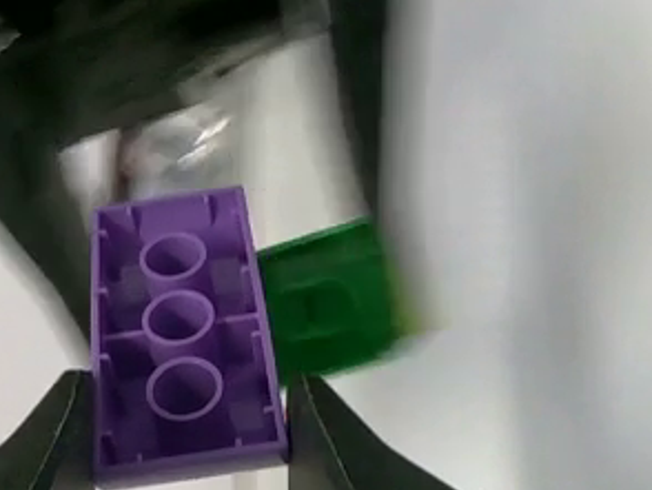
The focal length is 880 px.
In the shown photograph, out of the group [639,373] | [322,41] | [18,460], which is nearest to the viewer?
[18,460]

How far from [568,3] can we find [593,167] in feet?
0.271

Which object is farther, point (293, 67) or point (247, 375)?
point (293, 67)

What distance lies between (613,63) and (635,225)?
0.239ft

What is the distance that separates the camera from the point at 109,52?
0.205 metres

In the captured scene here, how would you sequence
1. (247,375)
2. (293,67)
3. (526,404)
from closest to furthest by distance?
(247,375) < (526,404) < (293,67)

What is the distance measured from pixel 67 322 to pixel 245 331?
2.74 inches

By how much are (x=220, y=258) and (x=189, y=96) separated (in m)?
0.084

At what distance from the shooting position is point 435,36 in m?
0.436

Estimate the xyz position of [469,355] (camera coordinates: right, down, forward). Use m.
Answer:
(0.056, 0.044, 0.357)

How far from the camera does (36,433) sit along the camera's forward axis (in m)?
0.108

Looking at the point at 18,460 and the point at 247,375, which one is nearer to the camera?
the point at 18,460

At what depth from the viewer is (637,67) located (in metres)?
0.360

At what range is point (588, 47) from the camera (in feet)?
1.240

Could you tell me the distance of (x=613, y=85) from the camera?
14.31 inches

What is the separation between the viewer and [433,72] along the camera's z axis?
428mm

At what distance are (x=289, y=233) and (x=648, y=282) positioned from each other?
0.182 metres

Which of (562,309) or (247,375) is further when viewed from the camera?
(562,309)

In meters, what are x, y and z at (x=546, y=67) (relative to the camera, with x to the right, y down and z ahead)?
(0.092, -0.075, 0.387)

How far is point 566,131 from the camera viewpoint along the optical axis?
14.51 inches

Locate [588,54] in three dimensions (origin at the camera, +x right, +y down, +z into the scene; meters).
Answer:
(0.106, -0.078, 0.376)

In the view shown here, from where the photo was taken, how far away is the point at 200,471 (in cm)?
13.9
